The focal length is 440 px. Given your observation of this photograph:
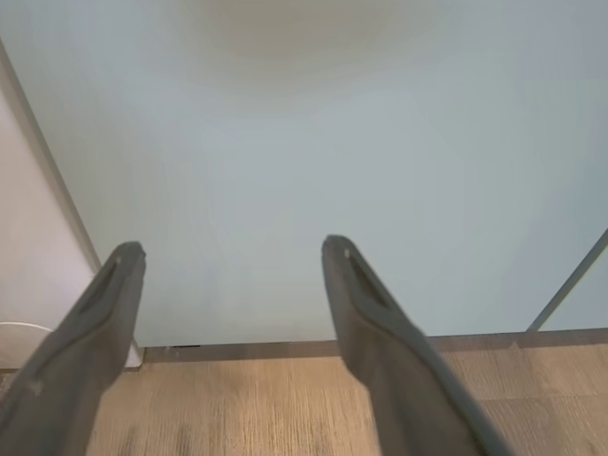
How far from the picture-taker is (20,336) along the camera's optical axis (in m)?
0.414

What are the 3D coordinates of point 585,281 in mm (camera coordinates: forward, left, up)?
(447, -260, -48)

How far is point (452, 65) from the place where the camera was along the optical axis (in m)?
0.248

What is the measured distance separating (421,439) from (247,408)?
1.570 feet

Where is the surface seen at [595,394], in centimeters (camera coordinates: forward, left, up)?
(55.6, -33.1, -19.0)

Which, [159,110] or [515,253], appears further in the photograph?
[515,253]

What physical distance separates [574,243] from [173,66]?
1.172 feet

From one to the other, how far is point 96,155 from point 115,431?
356mm

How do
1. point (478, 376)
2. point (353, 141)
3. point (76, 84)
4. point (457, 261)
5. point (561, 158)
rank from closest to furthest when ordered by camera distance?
point (76, 84)
point (353, 141)
point (561, 158)
point (457, 261)
point (478, 376)

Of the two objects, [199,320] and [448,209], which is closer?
[448,209]

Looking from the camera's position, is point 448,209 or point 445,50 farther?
point 448,209

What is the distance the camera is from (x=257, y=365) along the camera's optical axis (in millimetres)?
541

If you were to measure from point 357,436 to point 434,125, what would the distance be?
1.192ft

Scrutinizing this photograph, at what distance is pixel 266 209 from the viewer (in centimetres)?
31.5

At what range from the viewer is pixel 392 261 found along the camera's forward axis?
384 mm

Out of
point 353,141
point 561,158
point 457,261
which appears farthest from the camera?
point 457,261

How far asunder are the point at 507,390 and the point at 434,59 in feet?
1.468

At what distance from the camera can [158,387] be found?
508 millimetres

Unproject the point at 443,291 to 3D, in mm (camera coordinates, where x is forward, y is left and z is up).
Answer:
(432, -128, -58)

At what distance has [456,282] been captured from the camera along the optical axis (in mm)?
422

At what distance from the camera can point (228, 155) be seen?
0.893ft

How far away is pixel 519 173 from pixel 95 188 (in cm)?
29.3

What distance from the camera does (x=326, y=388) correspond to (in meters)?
0.532
